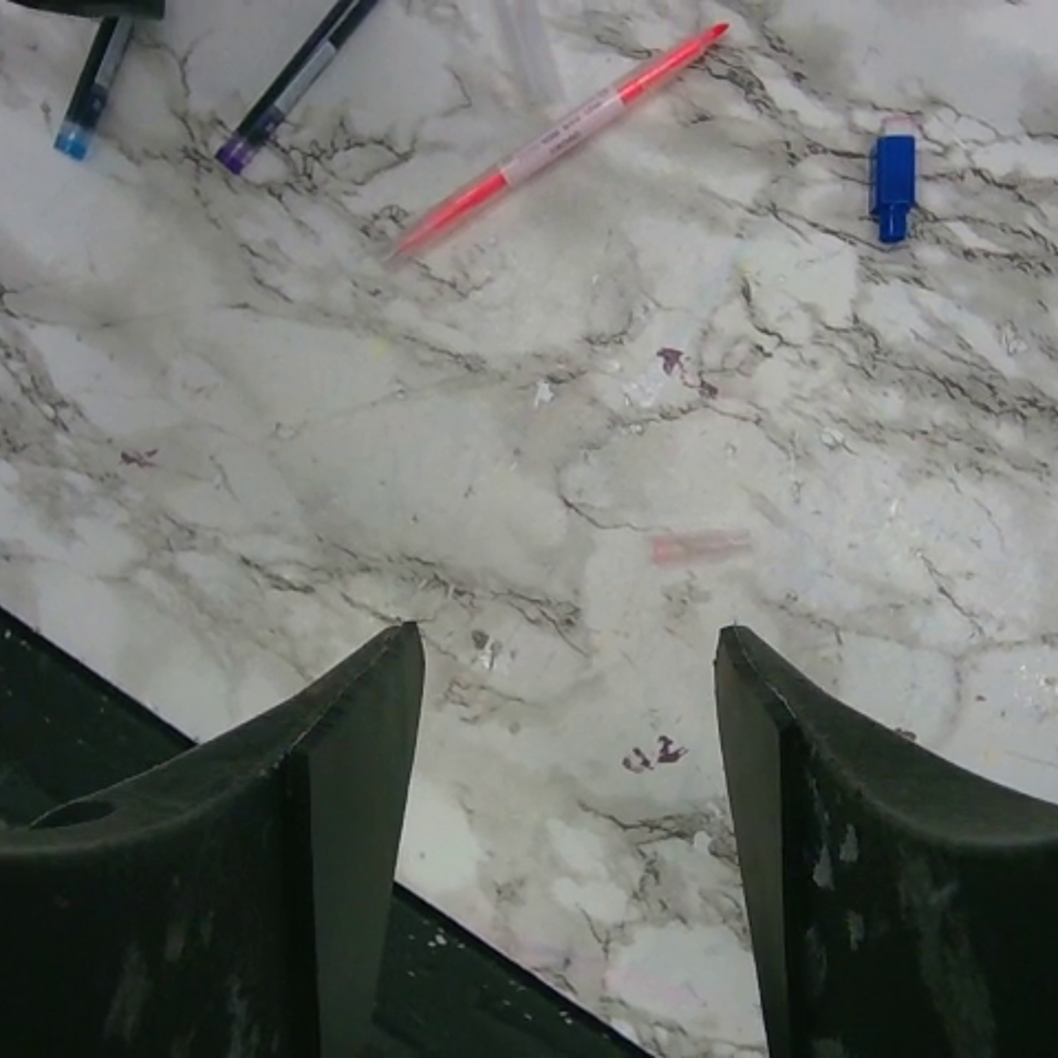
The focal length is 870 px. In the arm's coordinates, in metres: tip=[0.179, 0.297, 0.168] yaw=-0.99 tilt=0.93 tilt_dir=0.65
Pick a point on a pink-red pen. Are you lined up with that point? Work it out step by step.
Pink-red pen: pixel (668, 65)
Going straight down, the gripper lands at: (624, 617)
Offset right in the image: about 0.019 m
Offset up in the image: about 0.190 m
Image right, in the arm's axes = (cos(yaw), sin(yaw)) = (cos(-0.99), sin(-0.99)) = (0.549, -0.836)
Image up, in the arm's axes = (-sin(yaw), cos(yaw)) = (0.836, 0.549)
Move = offset right * image right + offset up * image up = 0.019 * (0.549, -0.836) + 0.190 * (0.836, 0.549) = (0.169, 0.088) m
Target = tip + move = (0.179, 0.297) + (0.169, 0.088) = (0.348, 0.385) m
Distance to move = sqrt(0.169^2 + 0.088^2) = 0.191 m
Lined up (within 0.02 m)? 0.191 >= 0.02, so no
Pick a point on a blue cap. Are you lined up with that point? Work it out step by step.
Blue cap: pixel (893, 155)
Going straight down, the gripper lands at: (624, 617)
Offset right in the image: about 0.093 m
Offset up in the image: about 0.152 m
Image right, in the arm's axes = (cos(yaw), sin(yaw)) = (cos(-0.99), sin(-0.99)) = (0.549, -0.836)
Image up, in the arm's axes = (-sin(yaw), cos(yaw)) = (0.836, 0.549)
Move = offset right * image right + offset up * image up = 0.093 * (0.549, -0.836) + 0.152 * (0.836, 0.549) = (0.178, 0.006) m
Target = tip + move = (0.179, 0.297) + (0.178, 0.006) = (0.357, 0.303) m
Distance to move = sqrt(0.178^2 + 0.006^2) = 0.178 m
Lined up (within 0.02 m)? 0.178 >= 0.02, so no
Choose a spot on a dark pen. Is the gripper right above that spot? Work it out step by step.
Dark pen: pixel (311, 67)
Going straight down, the gripper lands at: (624, 617)
Offset right in the image: about -0.110 m
Offset up in the image: about 0.199 m
Image right, in the arm's axes = (cos(yaw), sin(yaw)) = (cos(-0.99), sin(-0.99)) = (0.549, -0.836)
Image up, in the arm's axes = (-sin(yaw), cos(yaw)) = (0.836, 0.549)
Move = offset right * image right + offset up * image up = -0.110 * (0.549, -0.836) + 0.199 * (0.836, 0.549) = (0.106, 0.201) m
Target = tip + move = (0.179, 0.297) + (0.106, 0.201) = (0.285, 0.498) m
Distance to move = sqrt(0.106^2 + 0.201^2) = 0.227 m
Lined up (within 0.02 m)? 0.227 >= 0.02, so no
